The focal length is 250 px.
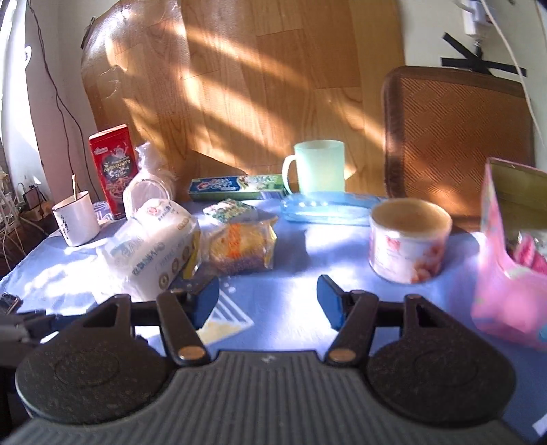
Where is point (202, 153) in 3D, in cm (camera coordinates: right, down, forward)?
(-14.3, -14.9, 55.2)

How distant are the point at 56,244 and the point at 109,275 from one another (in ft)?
1.154

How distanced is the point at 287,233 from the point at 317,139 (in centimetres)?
22.9

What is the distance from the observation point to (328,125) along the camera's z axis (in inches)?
17.72

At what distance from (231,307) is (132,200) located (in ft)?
0.993

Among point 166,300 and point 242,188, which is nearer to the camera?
point 166,300

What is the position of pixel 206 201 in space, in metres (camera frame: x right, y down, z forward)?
(-0.118, -0.035, 0.499)

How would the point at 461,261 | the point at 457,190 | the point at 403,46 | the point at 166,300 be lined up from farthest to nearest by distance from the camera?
the point at 457,190 > the point at 403,46 > the point at 461,261 > the point at 166,300

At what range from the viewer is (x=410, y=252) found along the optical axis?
0.199 meters

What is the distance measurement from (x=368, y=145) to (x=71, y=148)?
841 millimetres

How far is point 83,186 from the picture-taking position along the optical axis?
677 mm

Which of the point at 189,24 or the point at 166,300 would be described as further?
the point at 189,24

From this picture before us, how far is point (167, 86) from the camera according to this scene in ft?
1.603

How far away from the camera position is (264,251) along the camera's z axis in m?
0.261

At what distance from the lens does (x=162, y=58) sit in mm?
452

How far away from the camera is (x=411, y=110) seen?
36.0 centimetres

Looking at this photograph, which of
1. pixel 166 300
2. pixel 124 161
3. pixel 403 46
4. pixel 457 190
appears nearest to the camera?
pixel 166 300

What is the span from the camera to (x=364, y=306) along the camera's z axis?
81 millimetres

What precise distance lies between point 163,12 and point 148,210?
0.468 metres

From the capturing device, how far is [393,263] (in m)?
0.214

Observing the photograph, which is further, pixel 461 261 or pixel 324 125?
pixel 324 125

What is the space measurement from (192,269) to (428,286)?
0.785ft

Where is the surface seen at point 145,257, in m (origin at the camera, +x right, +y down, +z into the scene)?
(-0.123, 0.039, 0.239)
